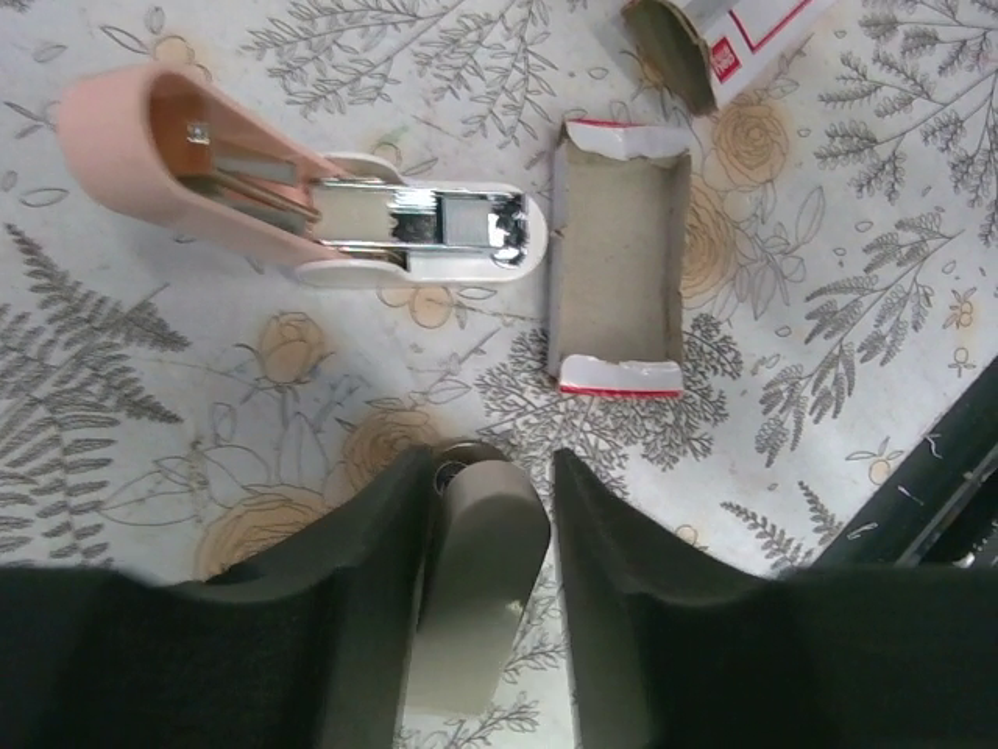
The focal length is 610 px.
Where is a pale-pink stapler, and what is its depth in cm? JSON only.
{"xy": [158, 144], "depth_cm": 9.0}
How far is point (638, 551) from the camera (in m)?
0.084
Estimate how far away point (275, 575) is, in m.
0.074
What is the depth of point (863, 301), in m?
0.198
